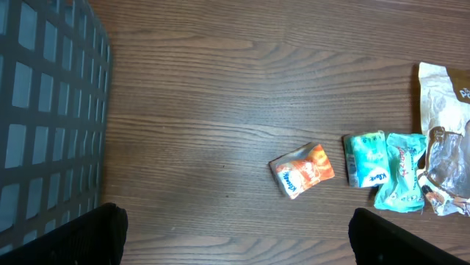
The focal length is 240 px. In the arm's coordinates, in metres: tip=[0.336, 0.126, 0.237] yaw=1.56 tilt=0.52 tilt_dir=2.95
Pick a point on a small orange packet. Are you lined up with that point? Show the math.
Small orange packet: at (302, 168)
Spot straight below the gripper: (217, 166)
Gap right in the picture: about 0.112 m
Gap up in the picture: about 0.000 m
Picture right, in the arm's axes = (cos(yaw), sin(yaw)) = (cos(1.56), sin(1.56)) = (0.011, 1.000)
Picture up, in the arm's axes = (-sin(yaw), cos(yaw)) = (-1.000, 0.011)
Move = gap right * picture right + gap up * picture up = 0.112 * (0.011, 1.000) + 0.000 * (-1.000, 0.011) = (0.001, 0.112) m
Target = tip + move = (0.336, 0.126) + (0.001, 0.112) = (0.337, 0.238) m
Length of the move = sqrt(0.001^2 + 0.112^2) = 0.112 m
Lined up (within 0.02 m)? 0.112 >= 0.02, so no
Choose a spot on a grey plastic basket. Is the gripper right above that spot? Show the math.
Grey plastic basket: at (56, 59)
Spot straight below the gripper: (217, 166)
Gap right in the picture: about -0.124 m
Gap up in the picture: about 0.092 m
Picture right, in the arm's axes = (cos(yaw), sin(yaw)) = (cos(1.56), sin(1.56)) = (0.011, 1.000)
Picture up, in the arm's axes = (-sin(yaw), cos(yaw)) = (-1.000, 0.011)
Move = gap right * picture right + gap up * picture up = -0.124 * (0.011, 1.000) + 0.092 * (-1.000, 0.011) = (-0.093, -0.123) m
Target = tip + move = (0.336, 0.126) + (-0.093, -0.123) = (0.243, 0.003) m
Length of the move = sqrt((-0.093)^2 + (-0.123)^2) = 0.154 m
Lined up (within 0.02 m)? 0.154 >= 0.02, so no
